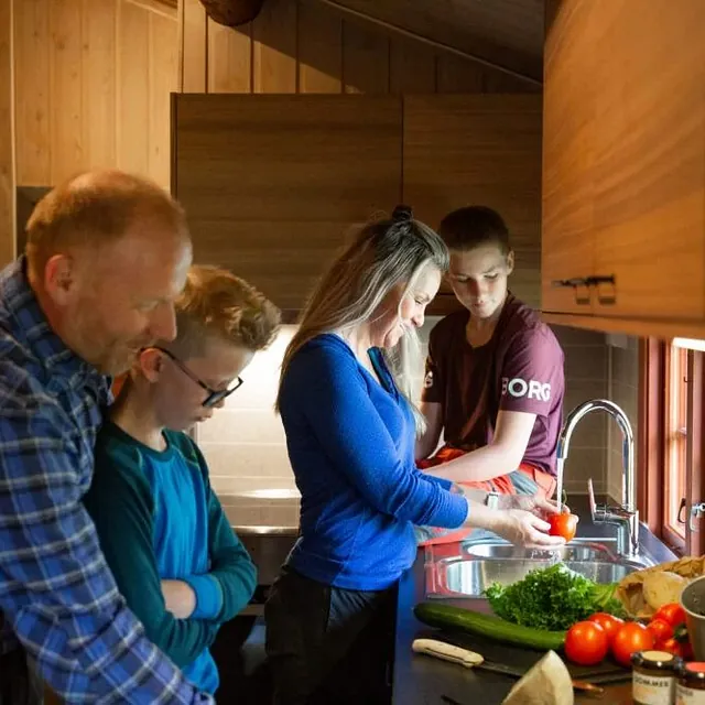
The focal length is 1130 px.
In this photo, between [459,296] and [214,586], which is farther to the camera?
[459,296]

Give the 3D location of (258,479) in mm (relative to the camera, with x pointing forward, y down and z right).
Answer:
(4012, 452, -335)

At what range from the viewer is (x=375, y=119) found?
11.2 feet

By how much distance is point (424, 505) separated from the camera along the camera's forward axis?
6.97 feet

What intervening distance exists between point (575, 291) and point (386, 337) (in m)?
0.45

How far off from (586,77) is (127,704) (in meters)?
1.20

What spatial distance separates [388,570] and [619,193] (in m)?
0.97

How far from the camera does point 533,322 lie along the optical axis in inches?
111

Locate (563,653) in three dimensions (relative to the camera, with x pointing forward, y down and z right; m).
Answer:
(1.82, 0.49, 0.34)

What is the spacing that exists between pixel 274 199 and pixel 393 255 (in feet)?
4.37

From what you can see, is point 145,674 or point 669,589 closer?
point 145,674

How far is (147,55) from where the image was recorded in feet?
13.1

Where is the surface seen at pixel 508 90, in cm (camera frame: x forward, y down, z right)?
(362, -84, 50)

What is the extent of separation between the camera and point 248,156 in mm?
3459

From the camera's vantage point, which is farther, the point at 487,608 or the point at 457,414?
the point at 457,414

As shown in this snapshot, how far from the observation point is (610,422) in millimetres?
3822

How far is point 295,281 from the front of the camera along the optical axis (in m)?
3.45

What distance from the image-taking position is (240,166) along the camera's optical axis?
346 centimetres

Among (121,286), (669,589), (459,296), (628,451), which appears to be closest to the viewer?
(121,286)

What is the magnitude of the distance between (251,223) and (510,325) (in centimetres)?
101

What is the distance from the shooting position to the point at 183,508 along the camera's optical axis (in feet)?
4.89

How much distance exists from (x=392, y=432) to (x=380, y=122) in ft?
4.81

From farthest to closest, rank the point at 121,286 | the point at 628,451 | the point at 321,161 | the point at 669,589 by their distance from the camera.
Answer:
1. the point at 321,161
2. the point at 628,451
3. the point at 669,589
4. the point at 121,286
